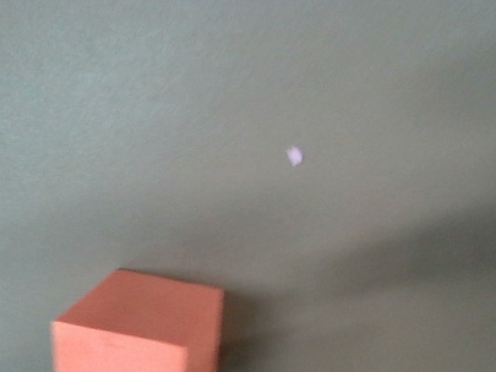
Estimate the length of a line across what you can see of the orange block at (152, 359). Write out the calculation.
Actual size ≈ 8.9 cm
Edge pixels: (52, 340), (215, 371)
Size in the image = √((215 − 52)² + (371 − 340)²) = 166 px
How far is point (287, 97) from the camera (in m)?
0.222
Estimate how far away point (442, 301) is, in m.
0.245
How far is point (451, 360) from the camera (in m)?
0.255
